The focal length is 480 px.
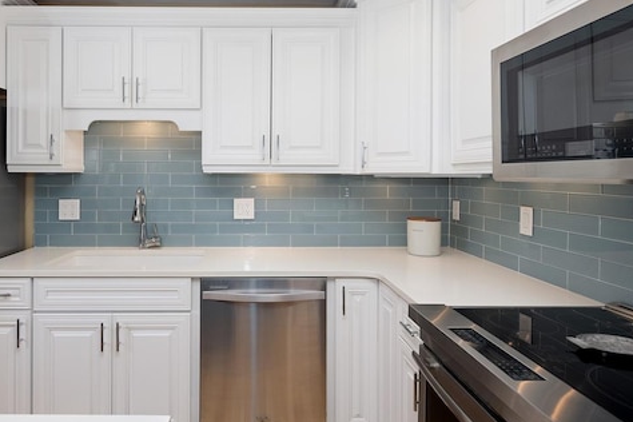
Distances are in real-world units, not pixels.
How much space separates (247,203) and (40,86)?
1283 millimetres

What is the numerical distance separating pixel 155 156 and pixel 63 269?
88cm

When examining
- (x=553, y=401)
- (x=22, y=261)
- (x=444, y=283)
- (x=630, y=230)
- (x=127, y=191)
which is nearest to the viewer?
(x=553, y=401)

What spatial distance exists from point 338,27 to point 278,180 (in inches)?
36.0

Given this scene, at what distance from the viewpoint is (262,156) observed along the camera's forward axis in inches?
99.6

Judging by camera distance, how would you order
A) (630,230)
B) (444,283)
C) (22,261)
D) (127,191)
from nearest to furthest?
(630,230), (444,283), (22,261), (127,191)

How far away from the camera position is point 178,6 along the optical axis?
278 centimetres

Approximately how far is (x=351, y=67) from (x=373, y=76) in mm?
150

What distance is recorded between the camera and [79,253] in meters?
2.63

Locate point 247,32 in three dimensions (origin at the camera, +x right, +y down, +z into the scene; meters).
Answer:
(-0.36, -0.94, 2.48)

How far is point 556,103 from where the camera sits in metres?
1.24

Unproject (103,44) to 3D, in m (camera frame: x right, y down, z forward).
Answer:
(-1.12, -0.88, 2.41)

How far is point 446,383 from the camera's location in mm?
1292

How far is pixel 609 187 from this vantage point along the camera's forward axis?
1.66 m

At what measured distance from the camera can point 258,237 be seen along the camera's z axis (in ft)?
9.36

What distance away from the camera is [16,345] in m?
2.10

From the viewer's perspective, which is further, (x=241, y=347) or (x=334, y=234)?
(x=334, y=234)

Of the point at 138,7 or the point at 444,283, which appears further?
the point at 138,7

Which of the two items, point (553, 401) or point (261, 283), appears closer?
point (553, 401)

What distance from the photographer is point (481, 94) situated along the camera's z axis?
6.26 feet

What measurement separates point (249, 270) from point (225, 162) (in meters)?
0.64

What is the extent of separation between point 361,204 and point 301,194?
1.20 ft

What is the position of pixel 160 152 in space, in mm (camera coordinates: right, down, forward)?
(-921, -344, 2750)
